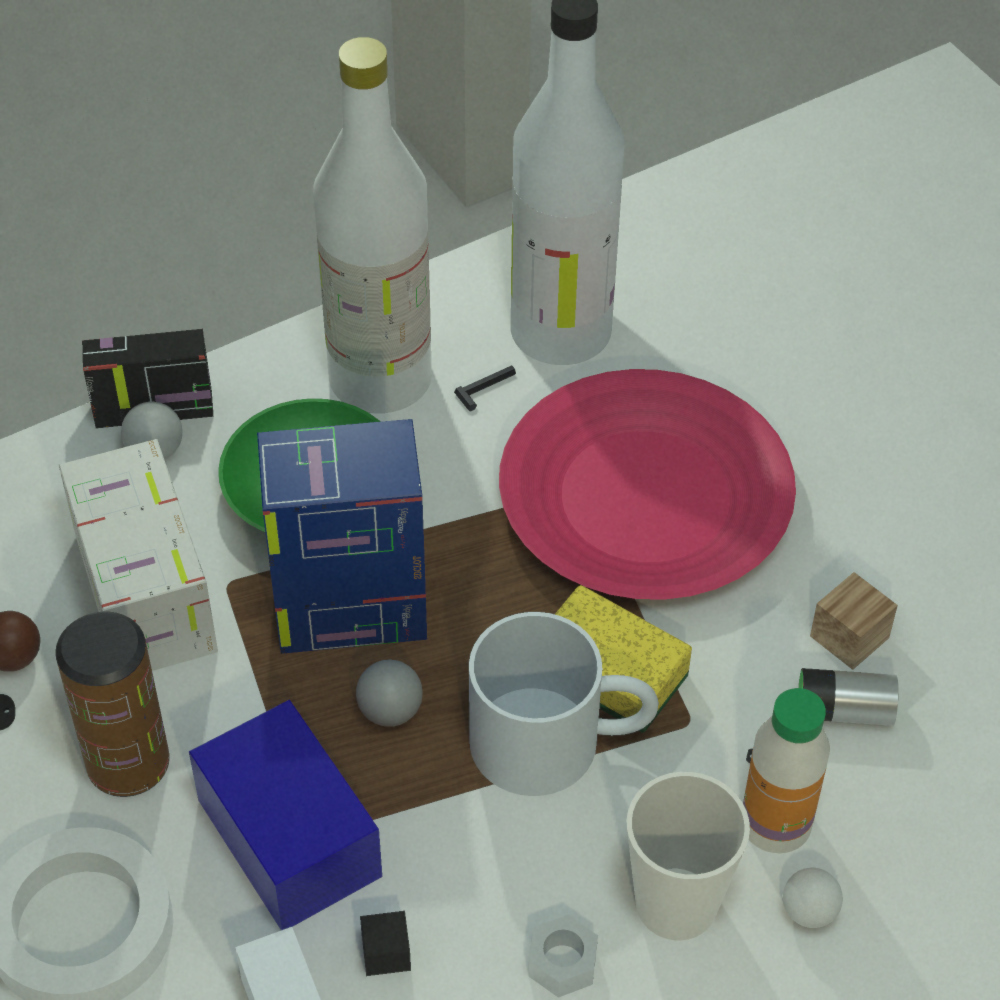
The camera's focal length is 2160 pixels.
How far away does the box at [147, 375] sit from the point where this was shot (m)? Answer in a sentence. Answer: The camera is 1.52 m from the box at [147, 375].
Check which of point [31, 187] and the plate at [647, 484] is farther from the camera. Tell me briefly. Answer: point [31, 187]
What distance is the bottle at [566, 201] from the camera at (m)? Answer in a sentence. Answer: It's about 1.47 m away.
